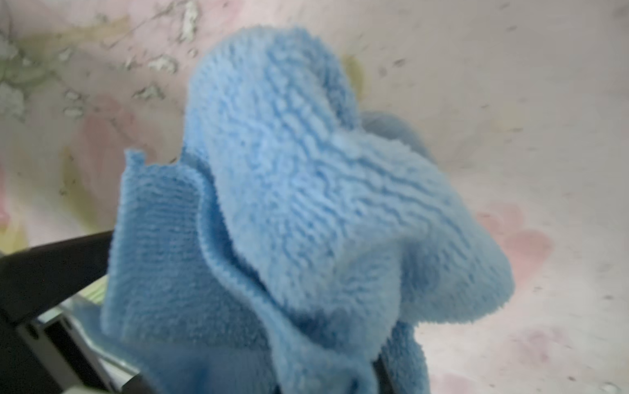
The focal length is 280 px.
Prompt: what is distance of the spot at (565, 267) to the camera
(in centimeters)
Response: 13.6 cm or so.

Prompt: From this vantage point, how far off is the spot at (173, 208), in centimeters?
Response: The depth is 8.2 cm.

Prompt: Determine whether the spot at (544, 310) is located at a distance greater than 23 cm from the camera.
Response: no

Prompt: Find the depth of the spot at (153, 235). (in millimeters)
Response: Somewhere near 81 mm.

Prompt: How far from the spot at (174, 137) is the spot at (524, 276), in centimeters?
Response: Roughly 20.6 cm.

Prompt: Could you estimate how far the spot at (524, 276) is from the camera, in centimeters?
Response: Depth: 14.2 cm.

